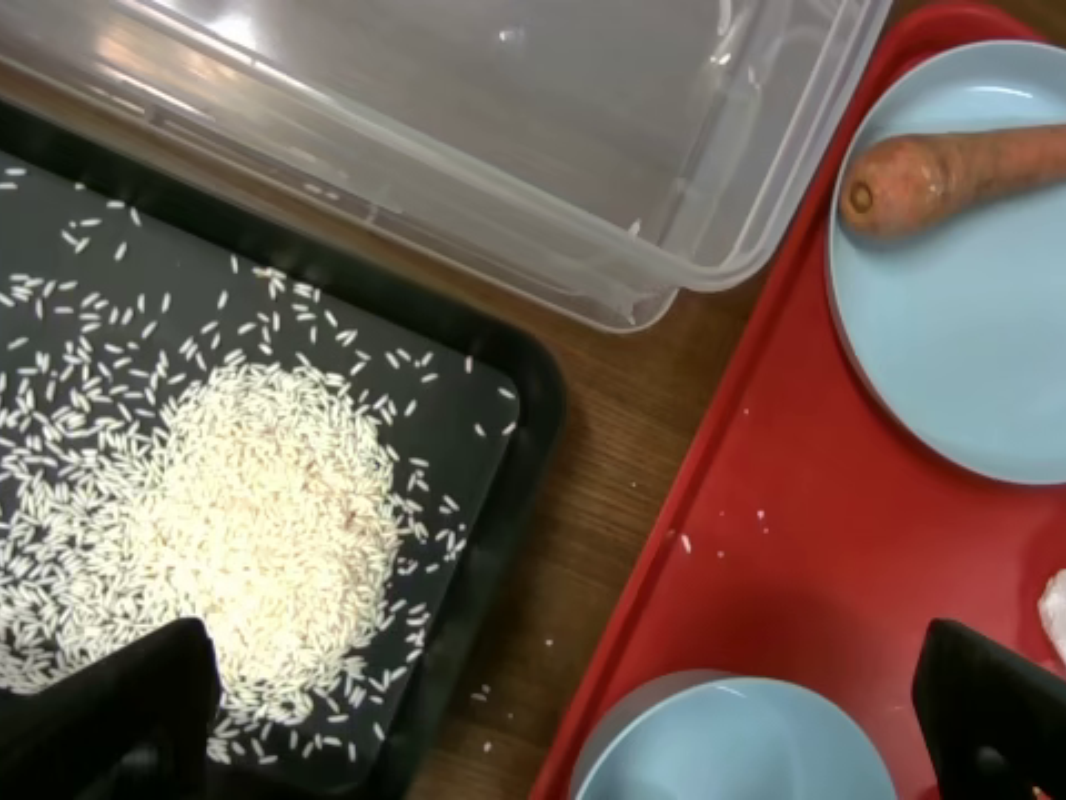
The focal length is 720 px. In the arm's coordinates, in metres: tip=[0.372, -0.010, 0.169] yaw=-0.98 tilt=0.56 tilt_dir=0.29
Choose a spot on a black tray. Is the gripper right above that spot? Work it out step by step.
Black tray: at (400, 314)
Going straight down, the gripper lands at: (486, 533)
Error right in the image ≈ -0.031 m
Error up in the image ≈ 0.077 m
Image right, in the arm's axes = (cos(yaw), sin(yaw)) = (cos(-0.98), sin(-0.98)) = (0.557, -0.830)
Image up, in the arm's axes = (-sin(yaw), cos(yaw)) = (0.830, 0.557)
Move = error right × image right + error up × image up = -0.031 × (0.557, -0.830) + 0.077 × (0.830, 0.557) = (0.047, 0.069) m
New position = tip + move = (0.372, -0.010) + (0.047, 0.069) = (0.419, 0.059) m
Distance to move = √(0.047² + 0.069²) = 0.083 m
Lined up (within 0.02 m)? 0.083 ≥ 0.02, so no
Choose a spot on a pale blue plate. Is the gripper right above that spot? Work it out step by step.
Pale blue plate: at (1027, 318)
Going straight down, the gripper lands at: (486, 533)
Error right in the image ≈ 0.236 m
Error up in the image ≈ 0.088 m
Image right, in the arm's axes = (cos(yaw), sin(yaw)) = (cos(-0.98), sin(-0.98)) = (0.557, -0.830)
Image up, in the arm's axes = (-sin(yaw), cos(yaw)) = (0.830, 0.557)
Move = error right × image right + error up × image up = 0.236 × (0.557, -0.830) + 0.088 × (0.830, 0.557) = (0.204, -0.147) m
New position = tip + move = (0.372, -0.010) + (0.204, -0.147) = (0.576, -0.157) m
Distance to move = √(0.204² + (-0.147)²) = 0.251 m
Lined up (within 0.02 m)? 0.251 ≥ 0.02, so no
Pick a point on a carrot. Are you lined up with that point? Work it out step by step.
Carrot: at (922, 176)
Going straight down, the gripper lands at: (486, 533)
Error right in the image ≈ 0.158 m
Error up in the image ≈ 0.132 m
Image right, in the arm's axes = (cos(yaw), sin(yaw)) = (cos(-0.98), sin(-0.98)) = (0.557, -0.830)
Image up, in the arm's axes = (-sin(yaw), cos(yaw)) = (0.830, 0.557)
Move = error right × image right + error up × image up = 0.158 × (0.557, -0.830) + 0.132 × (0.830, 0.557) = (0.198, -0.058) m
New position = tip + move = (0.372, -0.010) + (0.198, -0.058) = (0.570, -0.068) m
Distance to move = √(0.198² + (-0.058)²) = 0.206 m
Lined up (within 0.02 m)? 0.206 ≥ 0.02, so no
